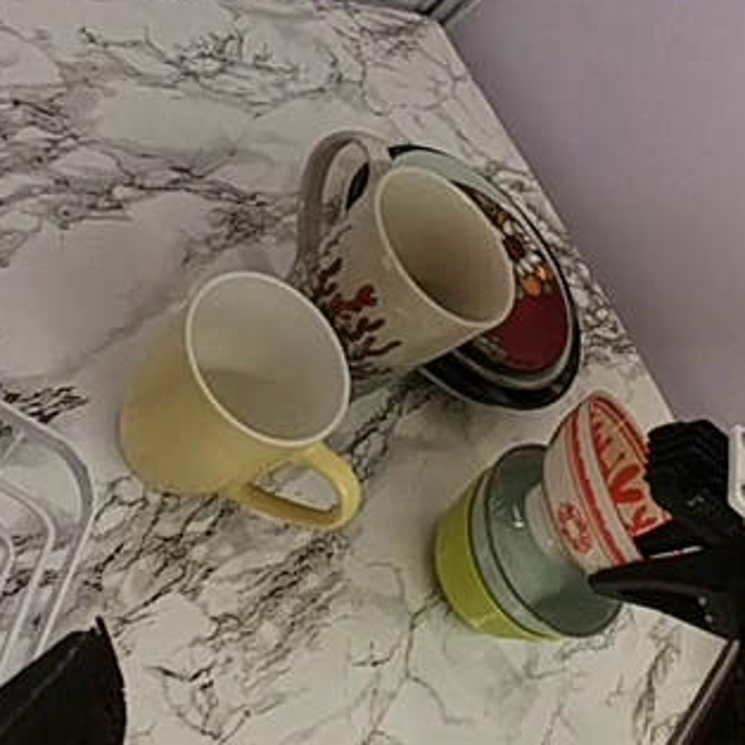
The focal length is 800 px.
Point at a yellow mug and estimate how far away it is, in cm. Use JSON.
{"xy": [224, 430], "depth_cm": 30.1}
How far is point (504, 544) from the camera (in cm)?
40.3
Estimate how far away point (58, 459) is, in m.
0.336
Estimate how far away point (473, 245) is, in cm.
43.3
